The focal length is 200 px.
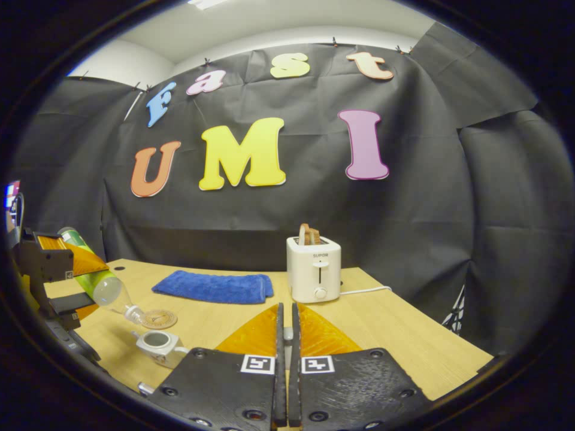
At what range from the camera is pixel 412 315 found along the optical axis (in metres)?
0.33

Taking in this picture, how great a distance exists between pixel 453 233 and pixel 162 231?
4.073 feet

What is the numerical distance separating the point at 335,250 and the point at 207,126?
2.669 feet

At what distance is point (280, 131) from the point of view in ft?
2.37

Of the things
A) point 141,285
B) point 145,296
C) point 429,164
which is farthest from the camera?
point 429,164

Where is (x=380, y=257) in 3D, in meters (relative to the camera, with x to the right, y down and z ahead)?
(0.353, 0.170, 0.672)

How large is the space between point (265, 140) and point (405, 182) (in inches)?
21.92

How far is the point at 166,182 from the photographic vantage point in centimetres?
79.6

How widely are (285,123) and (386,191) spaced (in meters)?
0.49

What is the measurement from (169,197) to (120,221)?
442 mm

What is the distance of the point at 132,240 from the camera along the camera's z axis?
0.83 metres

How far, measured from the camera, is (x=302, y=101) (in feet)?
2.33

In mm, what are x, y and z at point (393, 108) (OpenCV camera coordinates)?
(431, -516, 616)

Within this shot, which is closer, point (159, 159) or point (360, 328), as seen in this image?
point (360, 328)

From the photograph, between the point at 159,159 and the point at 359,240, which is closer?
the point at 359,240

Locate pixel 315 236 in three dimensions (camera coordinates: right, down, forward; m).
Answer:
(0.079, 0.064, 0.537)

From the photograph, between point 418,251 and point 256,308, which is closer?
point 256,308

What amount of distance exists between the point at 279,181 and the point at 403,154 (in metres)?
0.48

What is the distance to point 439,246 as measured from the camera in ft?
1.88

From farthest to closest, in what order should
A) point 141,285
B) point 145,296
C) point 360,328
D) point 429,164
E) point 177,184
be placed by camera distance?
1. point 177,184
2. point 429,164
3. point 141,285
4. point 145,296
5. point 360,328

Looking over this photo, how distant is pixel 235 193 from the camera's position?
0.75 metres

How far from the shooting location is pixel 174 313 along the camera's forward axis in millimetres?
365

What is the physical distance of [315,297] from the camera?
17.50 inches
